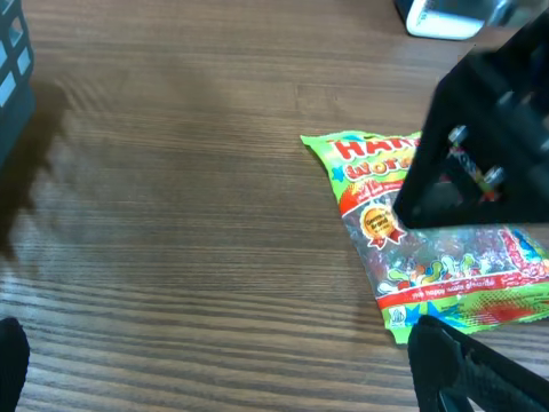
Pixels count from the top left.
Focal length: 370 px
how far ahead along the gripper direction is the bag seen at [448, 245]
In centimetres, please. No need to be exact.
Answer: 12 centimetres ahead.
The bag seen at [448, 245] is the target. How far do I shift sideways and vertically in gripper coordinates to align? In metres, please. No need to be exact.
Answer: Go 0.14 metres to the right and 0.05 metres down.
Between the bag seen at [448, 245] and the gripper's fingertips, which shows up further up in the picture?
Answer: The bag seen at [448, 245] is further up in the picture.
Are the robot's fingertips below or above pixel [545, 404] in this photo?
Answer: The robot's fingertips appear above pixel [545, 404] in the photo.
